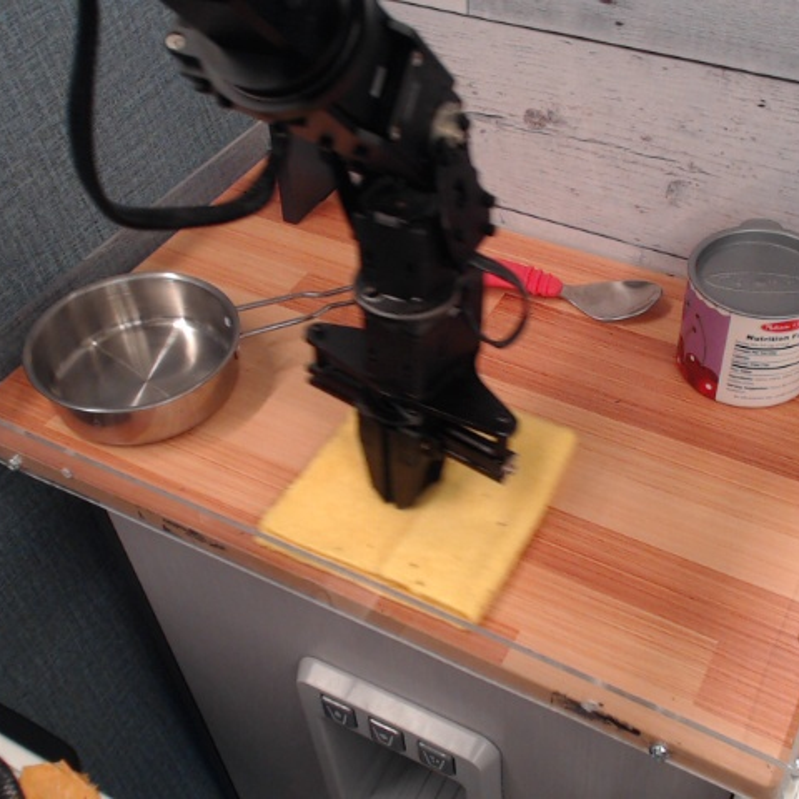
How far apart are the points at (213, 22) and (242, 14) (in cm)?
1.5
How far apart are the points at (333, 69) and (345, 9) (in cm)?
1.4
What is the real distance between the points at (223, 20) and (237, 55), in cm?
2.4
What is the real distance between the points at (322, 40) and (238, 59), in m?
0.028
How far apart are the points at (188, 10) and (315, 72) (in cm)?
3.2
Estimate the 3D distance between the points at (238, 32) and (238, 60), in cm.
2.1
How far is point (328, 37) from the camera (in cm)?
24.1
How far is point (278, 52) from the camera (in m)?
0.240
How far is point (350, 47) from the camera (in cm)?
24.5
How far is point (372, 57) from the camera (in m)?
0.250
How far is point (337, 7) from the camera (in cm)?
24.1
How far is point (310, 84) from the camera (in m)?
0.248
